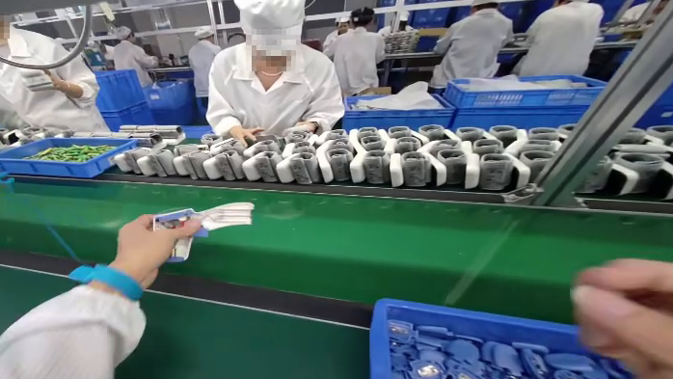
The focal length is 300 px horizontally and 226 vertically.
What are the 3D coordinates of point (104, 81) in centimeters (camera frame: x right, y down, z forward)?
(-157.1, -99.9, 176.2)

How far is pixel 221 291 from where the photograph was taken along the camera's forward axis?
1.550ft

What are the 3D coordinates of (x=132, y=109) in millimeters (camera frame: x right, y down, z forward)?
(-1556, -826, 2027)

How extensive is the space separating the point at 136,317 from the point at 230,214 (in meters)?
0.21

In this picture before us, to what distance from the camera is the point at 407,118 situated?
1.81 metres

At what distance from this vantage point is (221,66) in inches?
37.32

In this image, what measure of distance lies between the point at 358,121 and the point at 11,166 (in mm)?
1610

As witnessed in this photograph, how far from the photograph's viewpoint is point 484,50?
10.018ft

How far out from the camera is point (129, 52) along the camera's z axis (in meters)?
2.96

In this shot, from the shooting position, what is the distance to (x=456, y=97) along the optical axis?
1912 millimetres

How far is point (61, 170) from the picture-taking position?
0.64m

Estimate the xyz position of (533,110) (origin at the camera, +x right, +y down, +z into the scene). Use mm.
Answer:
(937, -522, 1896)

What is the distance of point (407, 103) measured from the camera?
1917 millimetres

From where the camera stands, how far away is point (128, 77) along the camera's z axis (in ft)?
6.64
